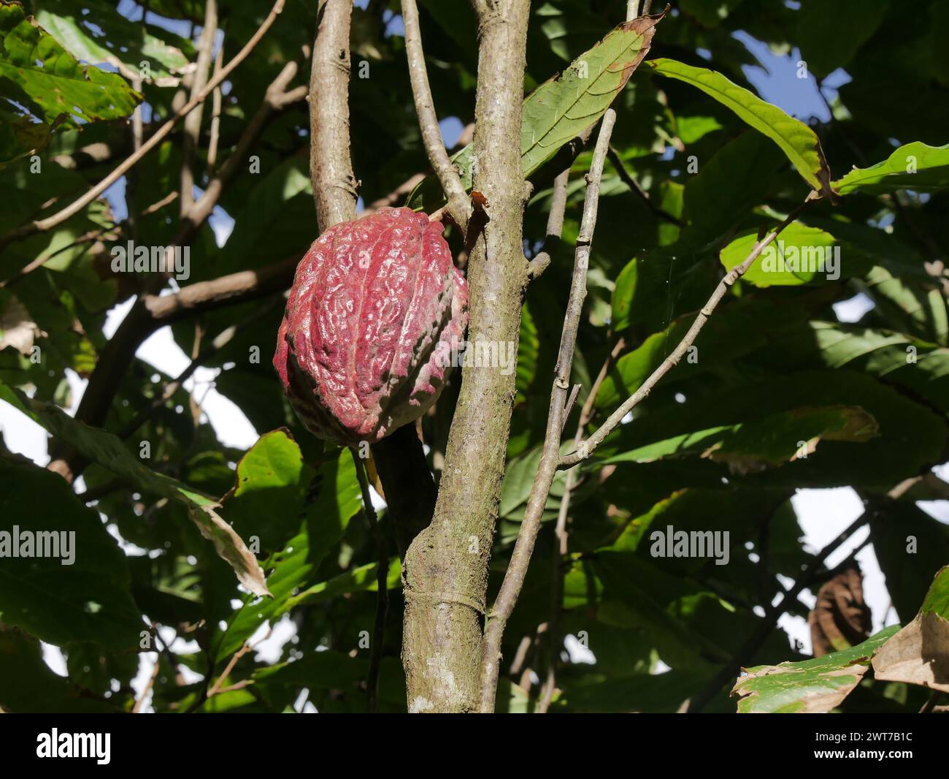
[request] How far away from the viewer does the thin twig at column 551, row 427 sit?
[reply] 739 millimetres
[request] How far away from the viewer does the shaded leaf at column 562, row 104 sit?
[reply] 838 millimetres
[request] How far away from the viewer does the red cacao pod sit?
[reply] 764 millimetres
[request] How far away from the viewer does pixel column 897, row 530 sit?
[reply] 1249 millimetres
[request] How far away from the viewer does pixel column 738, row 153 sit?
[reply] 1073 millimetres
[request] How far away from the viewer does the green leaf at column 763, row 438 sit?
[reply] 1017 millimetres
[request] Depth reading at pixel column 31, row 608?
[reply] 961 millimetres
